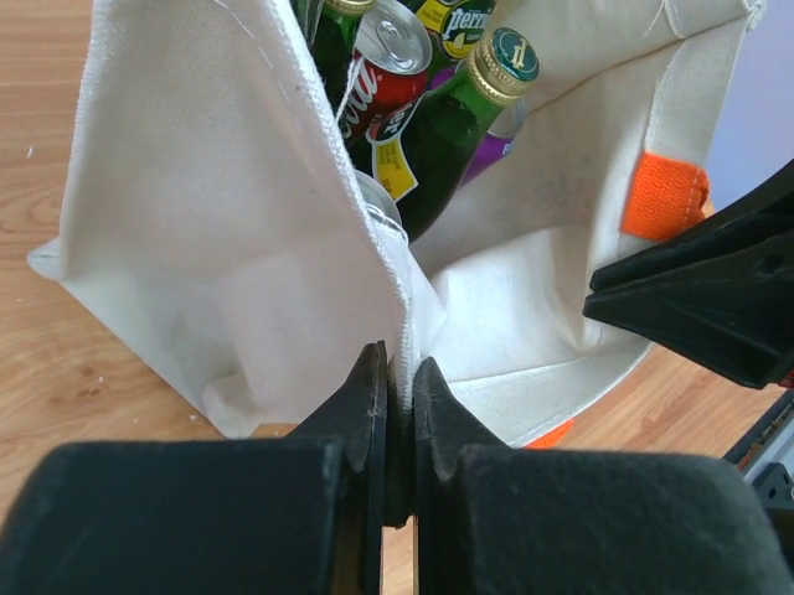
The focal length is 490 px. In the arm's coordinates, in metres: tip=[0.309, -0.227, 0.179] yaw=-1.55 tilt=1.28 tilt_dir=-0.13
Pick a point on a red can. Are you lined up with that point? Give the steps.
Red can: at (392, 42)
Where the gripper would land if lowered vertically: (278, 421)
Offset right in the picture: about 0.013 m
Offset up in the picture: about 0.190 m
Picture right, in the arm's axes = (cos(yaw), sin(yaw)) = (cos(-1.55), sin(-1.55)) = (0.021, -1.000)
Picture up, in the arm's axes = (-sin(yaw), cos(yaw)) = (1.000, 0.021)
Move = offset right * picture right + offset up * picture up = 0.013 * (0.021, -1.000) + 0.190 * (1.000, 0.021) = (0.190, -0.009) m
Target = tip + move = (0.309, -0.227) + (0.190, -0.009) = (0.499, -0.236) m
Length of the move = sqrt(0.190^2 + (-0.009)^2) = 0.190 m
Lined up (within 0.02 m)? 0.190 >= 0.02, so no
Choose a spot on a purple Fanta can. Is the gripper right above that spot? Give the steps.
Purple Fanta can: at (498, 145)
Where the gripper would land if lowered vertically: (278, 421)
Offset right in the picture: about 0.091 m
Offset up in the picture: about 0.161 m
Picture right, in the arm's axes = (cos(yaw), sin(yaw)) = (cos(-1.55), sin(-1.55)) = (0.021, -1.000)
Picture up, in the arm's axes = (-sin(yaw), cos(yaw)) = (1.000, 0.021)
Move = offset right * picture right + offset up * picture up = 0.091 * (0.021, -1.000) + 0.161 * (1.000, 0.021) = (0.163, -0.088) m
Target = tip + move = (0.309, -0.227) + (0.163, -0.088) = (0.472, -0.315) m
Length of the move = sqrt(0.163^2 + (-0.088)^2) = 0.185 m
Lined up (within 0.02 m)? 0.185 >= 0.02, so no
